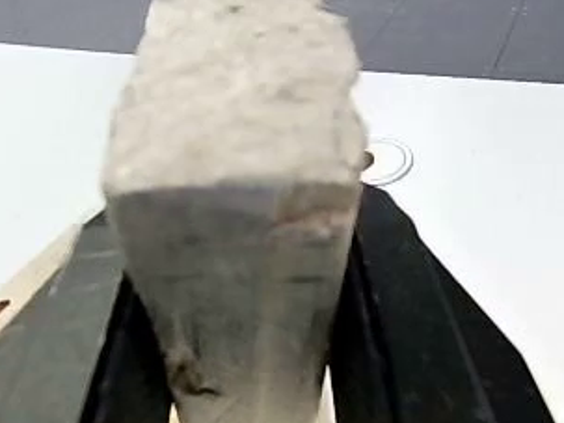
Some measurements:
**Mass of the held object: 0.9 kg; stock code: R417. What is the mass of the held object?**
0.9 kg

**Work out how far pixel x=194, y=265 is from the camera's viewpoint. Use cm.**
6.2 cm

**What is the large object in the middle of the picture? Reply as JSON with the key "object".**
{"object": "a pale grey block with a rough top"}

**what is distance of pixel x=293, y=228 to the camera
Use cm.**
6.1 cm

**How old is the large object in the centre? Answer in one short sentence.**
I can't tell its age from the photo.

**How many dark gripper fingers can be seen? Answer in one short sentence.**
There are two dark gripper fingers.

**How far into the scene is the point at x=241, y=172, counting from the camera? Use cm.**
5.6 cm

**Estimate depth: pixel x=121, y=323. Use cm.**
6.1 cm

